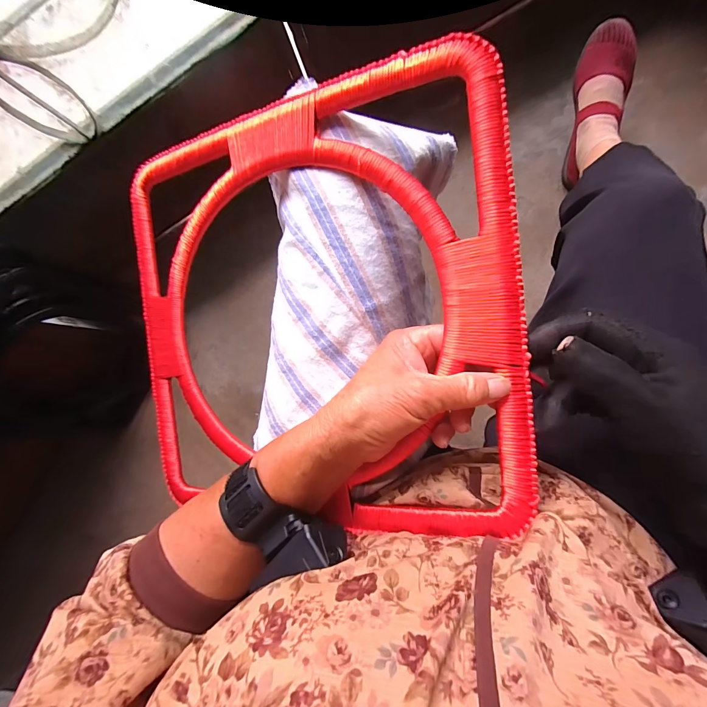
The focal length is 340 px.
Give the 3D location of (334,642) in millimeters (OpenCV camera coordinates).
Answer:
(-9, 130, 154)

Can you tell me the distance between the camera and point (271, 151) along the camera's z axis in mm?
267

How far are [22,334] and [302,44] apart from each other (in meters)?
0.737

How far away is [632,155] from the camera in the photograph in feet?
1.390

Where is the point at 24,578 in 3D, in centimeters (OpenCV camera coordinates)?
(-97.8, 67.0, 101.8)

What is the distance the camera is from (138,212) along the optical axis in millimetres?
335

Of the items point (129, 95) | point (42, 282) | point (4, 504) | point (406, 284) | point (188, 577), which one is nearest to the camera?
point (188, 577)

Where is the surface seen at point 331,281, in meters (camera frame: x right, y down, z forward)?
(-0.017, -0.055, 0.260)

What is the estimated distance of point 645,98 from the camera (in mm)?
668

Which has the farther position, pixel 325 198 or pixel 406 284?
pixel 406 284

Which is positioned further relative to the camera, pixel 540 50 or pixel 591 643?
pixel 540 50

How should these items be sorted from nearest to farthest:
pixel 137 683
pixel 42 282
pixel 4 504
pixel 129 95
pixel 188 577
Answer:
pixel 137 683
pixel 188 577
pixel 129 95
pixel 42 282
pixel 4 504

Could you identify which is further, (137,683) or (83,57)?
(83,57)

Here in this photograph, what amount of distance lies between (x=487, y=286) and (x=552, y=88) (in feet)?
2.550

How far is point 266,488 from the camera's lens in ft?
0.734

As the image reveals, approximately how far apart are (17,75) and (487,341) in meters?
0.669

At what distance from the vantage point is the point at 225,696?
0.145 m

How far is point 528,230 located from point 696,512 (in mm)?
636

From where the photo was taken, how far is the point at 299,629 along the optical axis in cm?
16.1

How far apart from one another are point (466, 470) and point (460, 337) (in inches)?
4.05

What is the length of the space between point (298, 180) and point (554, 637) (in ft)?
1.039

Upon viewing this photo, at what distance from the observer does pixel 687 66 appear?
26.24 inches

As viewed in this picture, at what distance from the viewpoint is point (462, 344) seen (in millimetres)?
232
